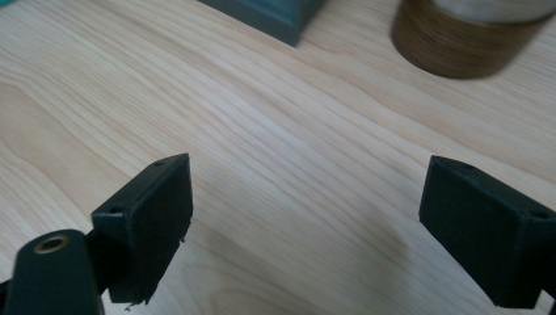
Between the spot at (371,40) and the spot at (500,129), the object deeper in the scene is the spot at (371,40).
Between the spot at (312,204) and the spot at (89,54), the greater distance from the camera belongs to the spot at (89,54).
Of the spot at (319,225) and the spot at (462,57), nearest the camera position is the spot at (319,225).
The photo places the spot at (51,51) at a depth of 163 millimeters.
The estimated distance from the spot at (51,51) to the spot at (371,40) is 184 millimeters.
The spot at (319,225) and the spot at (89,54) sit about 158 millimeters from each other.
